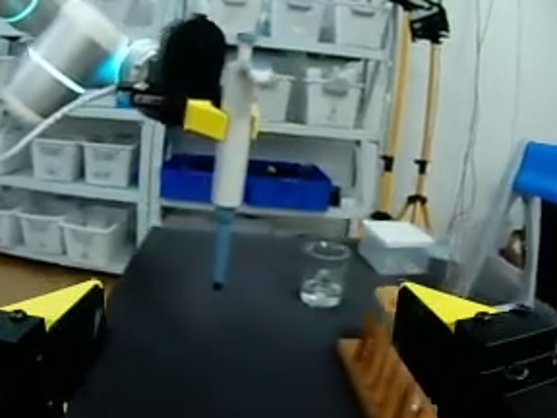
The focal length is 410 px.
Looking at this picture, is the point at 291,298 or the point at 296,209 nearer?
the point at 291,298

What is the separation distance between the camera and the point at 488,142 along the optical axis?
266.3 cm

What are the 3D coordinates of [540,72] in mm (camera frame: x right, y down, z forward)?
(2073, -967, 2581)

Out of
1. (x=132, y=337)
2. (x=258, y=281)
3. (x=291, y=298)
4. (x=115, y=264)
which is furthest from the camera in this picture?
(x=115, y=264)

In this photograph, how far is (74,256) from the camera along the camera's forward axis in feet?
6.59

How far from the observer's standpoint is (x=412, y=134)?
101.04 inches

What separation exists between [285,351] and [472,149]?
265.4 centimetres

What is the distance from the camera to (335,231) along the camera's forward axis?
2519mm

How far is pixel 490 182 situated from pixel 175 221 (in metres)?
2.21

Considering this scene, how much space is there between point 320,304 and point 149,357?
26.1 cm

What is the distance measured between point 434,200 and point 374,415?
2.58 metres

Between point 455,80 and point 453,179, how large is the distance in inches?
26.92

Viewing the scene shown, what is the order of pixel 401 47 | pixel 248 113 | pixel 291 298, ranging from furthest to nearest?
pixel 401 47, pixel 291 298, pixel 248 113

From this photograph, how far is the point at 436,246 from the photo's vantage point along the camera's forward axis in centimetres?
80.7

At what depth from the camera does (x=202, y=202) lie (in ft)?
6.52

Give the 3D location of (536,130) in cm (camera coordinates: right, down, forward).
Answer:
(202.7, -52.6, 268.8)

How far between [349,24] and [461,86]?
113.1cm

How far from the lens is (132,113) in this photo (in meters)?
1.88

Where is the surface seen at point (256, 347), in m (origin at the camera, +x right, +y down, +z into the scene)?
(-0.024, 0.165, 0.466)

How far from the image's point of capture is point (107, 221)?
2.12 meters

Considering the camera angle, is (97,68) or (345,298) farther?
(345,298)

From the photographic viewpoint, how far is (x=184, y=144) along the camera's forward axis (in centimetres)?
247.9

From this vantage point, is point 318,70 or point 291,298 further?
point 318,70
